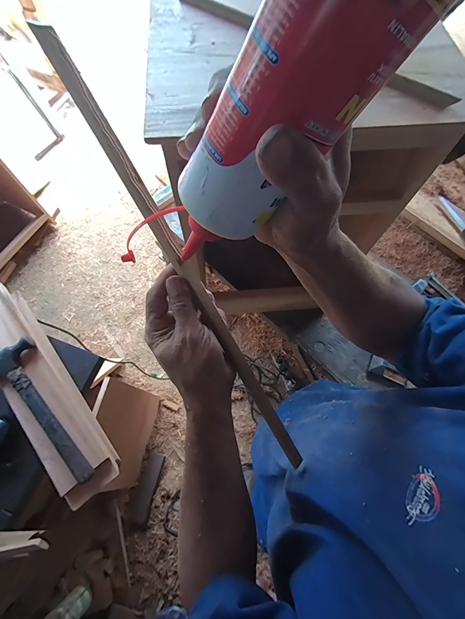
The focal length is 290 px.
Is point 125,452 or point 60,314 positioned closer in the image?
point 125,452

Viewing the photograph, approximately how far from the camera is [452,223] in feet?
4.180

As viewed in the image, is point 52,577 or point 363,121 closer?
point 363,121

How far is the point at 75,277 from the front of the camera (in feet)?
5.329

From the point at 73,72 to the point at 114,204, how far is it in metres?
1.803

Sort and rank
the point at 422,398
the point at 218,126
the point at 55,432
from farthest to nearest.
the point at 55,432
the point at 422,398
the point at 218,126

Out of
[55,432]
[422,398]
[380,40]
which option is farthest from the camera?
[55,432]

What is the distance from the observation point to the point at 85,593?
3.490 feet

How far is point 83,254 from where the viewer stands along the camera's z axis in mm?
1679

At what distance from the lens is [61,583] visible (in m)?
1.063

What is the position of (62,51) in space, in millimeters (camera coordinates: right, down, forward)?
(-123, -187, 209)

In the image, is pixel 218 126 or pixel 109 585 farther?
pixel 109 585

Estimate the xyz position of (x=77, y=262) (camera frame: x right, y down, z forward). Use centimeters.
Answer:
(-89.0, -27.0, 165.6)

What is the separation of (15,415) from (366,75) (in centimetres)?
66.5

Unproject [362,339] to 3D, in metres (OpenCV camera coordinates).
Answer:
(0.154, 0.035, 0.344)

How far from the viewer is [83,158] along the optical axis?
202.7 cm

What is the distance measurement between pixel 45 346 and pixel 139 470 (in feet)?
3.077

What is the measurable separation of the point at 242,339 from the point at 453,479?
1.304m

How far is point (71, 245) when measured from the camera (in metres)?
1.697

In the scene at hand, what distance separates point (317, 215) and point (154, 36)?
21.13 inches

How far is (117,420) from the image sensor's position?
4.237 ft

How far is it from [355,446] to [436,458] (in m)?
0.101

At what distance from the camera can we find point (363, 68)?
11.6 centimetres
